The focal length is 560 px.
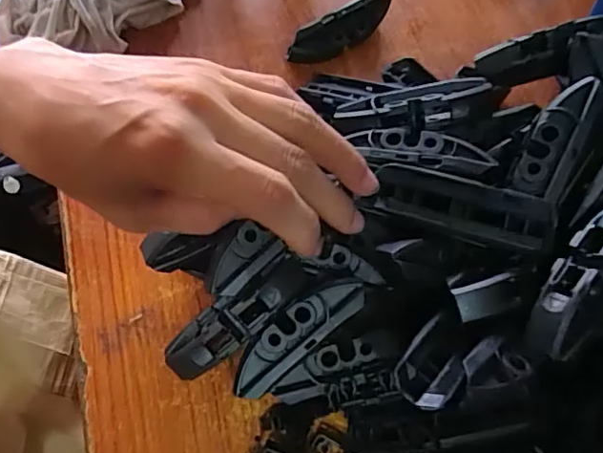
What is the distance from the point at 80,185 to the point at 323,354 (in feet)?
0.399

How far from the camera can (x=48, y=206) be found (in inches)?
27.40

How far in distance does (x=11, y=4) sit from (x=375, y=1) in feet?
0.721

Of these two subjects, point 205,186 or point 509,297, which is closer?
point 205,186

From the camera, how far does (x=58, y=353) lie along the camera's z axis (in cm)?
44.1

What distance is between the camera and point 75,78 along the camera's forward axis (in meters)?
0.197

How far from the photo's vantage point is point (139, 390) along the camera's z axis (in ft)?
0.811

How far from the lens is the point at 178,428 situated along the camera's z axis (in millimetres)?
243

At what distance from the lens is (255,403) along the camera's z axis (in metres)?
0.251

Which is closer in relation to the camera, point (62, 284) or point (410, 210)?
point (410, 210)

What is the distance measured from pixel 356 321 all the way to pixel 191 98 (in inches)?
4.92

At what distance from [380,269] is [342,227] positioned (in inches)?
1.65

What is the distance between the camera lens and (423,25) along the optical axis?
36.4 centimetres

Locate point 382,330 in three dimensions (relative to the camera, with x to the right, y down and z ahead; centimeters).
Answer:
(3.4, 4.5, 24.5)

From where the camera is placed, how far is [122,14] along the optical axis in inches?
12.38

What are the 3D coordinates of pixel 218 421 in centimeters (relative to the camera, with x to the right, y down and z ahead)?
(-3.8, 8.8, 24.7)

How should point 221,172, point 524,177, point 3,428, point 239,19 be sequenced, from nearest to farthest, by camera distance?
point 221,172 → point 524,177 → point 239,19 → point 3,428

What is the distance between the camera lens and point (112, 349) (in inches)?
9.98

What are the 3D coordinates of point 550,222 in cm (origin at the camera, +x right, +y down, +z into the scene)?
(9.8, -0.2, 23.5)

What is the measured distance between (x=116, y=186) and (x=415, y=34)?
0.240 metres

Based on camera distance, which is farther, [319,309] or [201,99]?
[319,309]

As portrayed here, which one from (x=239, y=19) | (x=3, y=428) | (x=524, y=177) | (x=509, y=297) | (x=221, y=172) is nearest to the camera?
(x=221, y=172)

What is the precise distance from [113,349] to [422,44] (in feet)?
0.846
